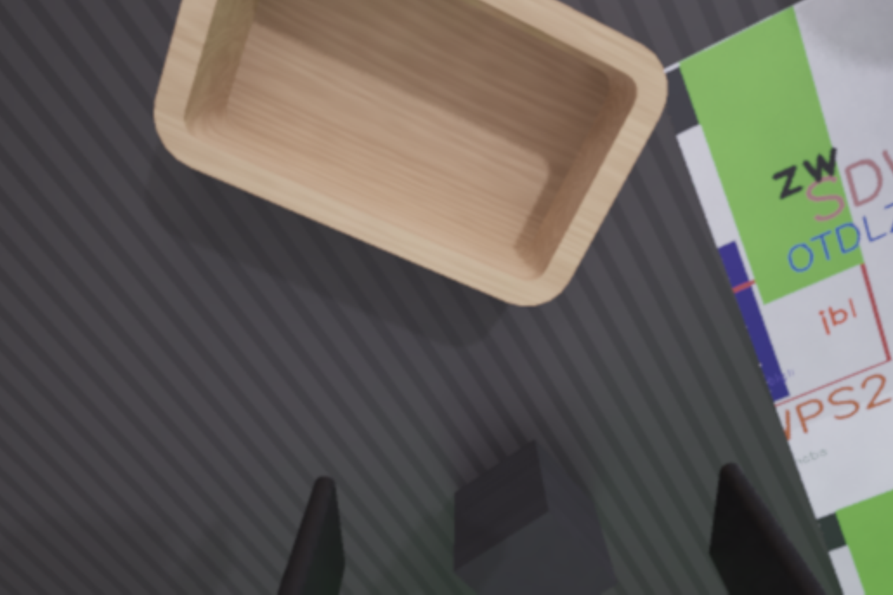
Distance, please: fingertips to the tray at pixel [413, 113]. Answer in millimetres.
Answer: That's about 119 millimetres.
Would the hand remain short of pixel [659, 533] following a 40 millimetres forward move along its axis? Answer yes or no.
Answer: yes
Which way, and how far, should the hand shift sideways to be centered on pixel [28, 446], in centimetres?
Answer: Just about 17.0 centimetres to the left.
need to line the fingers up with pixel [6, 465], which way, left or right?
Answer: Hmm, left.
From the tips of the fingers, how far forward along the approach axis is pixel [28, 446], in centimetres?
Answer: Approx. 10.1 centimetres.
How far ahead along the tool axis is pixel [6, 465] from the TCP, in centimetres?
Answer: That'd be 10.1 centimetres.
